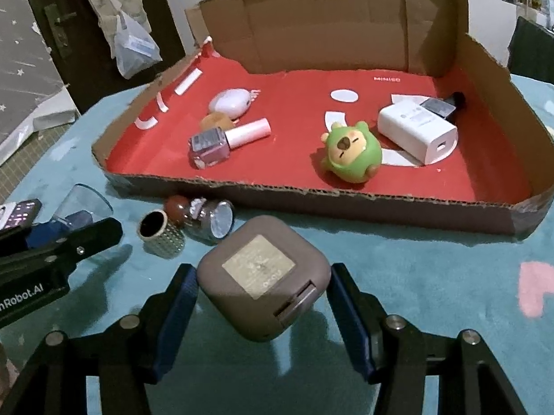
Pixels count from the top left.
<question>What's the range from the camera to the dark door? In centimeters, please.</question>
<answer>75.5</answer>
<question>Quick check: how far is the brown square case at (263,283) from the brown ball at (176,209)? In centimeters, please.</question>
<answer>11.2</answer>
<question>Which one is more in the foreground, the pink nail polish bottle or the green toy?</question>
<answer>green toy</answer>
<question>Depth-wise, the pink oval case at (232,99) or the small glittery jar: which comes first?</question>
<answer>small glittery jar</answer>
<question>Which is the far one, the brown square case at (263,283) or the white charger?</question>
<answer>white charger</answer>
<question>Give me the width of the brown square case at (263,283), please. In centimeters, please.</question>
<answer>4.6</answer>
